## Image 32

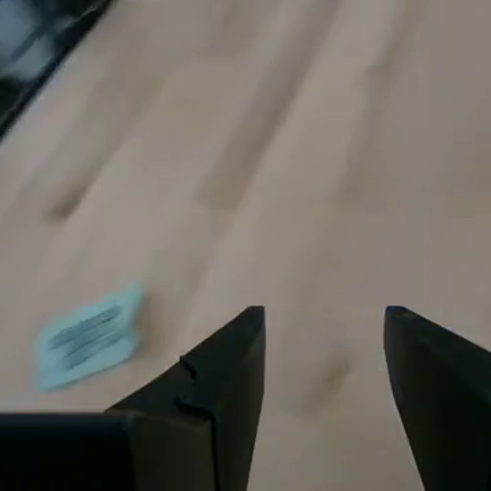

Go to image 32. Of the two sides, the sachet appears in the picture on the left.
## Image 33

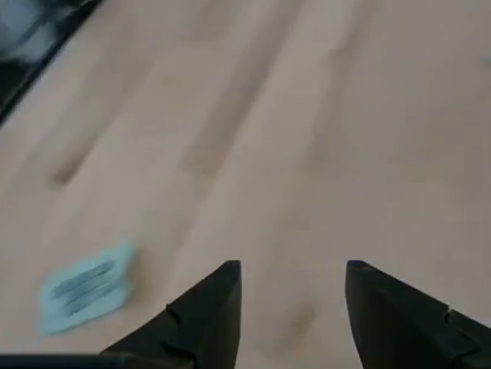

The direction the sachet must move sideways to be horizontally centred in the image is right.
